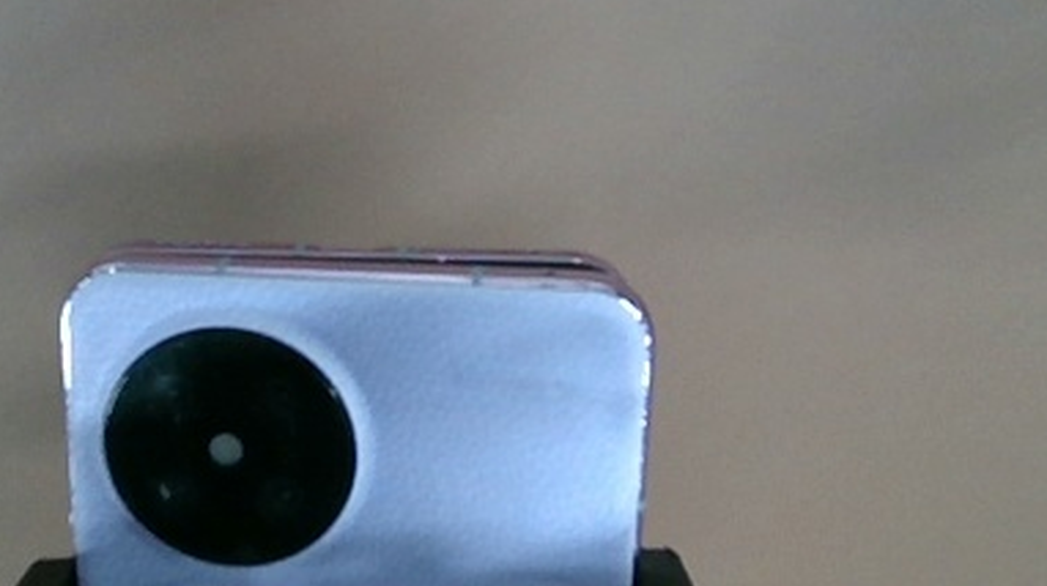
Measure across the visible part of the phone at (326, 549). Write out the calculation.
True span: about 7.0 cm
Opposite edges: (78, 544), (634, 556)
Span in the image = sqrt((634 - 78)^2 + (556 - 544)^2) = 556 px
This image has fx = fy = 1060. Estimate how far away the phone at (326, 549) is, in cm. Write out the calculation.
Distance from the camera = focal length * true span / span in the image = 1060 * 7.0 / 556 = 13.3 cm
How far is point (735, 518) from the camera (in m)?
0.33
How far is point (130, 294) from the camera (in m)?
0.13
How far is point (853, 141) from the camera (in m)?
0.28
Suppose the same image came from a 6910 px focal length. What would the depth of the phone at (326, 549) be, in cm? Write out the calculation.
Distance from the camera = focal length * true span / span in the image = 6910 * 7.0 / 556 = 87.0 cm
